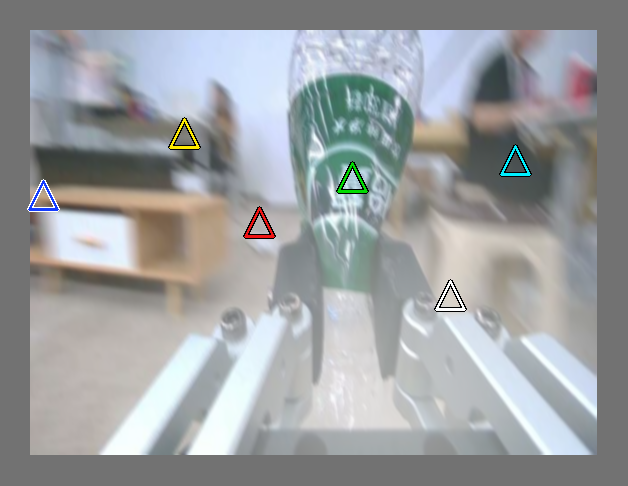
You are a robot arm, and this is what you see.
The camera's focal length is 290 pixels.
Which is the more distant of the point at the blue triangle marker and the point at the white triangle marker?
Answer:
It would be the point at the blue triangle marker.
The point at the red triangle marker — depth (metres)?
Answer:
3.0m.
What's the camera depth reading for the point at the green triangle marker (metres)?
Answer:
I'd say 0.1m.
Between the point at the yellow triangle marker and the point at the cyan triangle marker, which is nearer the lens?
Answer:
The point at the cyan triangle marker is the nearer one.
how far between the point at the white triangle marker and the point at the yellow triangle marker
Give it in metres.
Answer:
I'd say 2.6m.
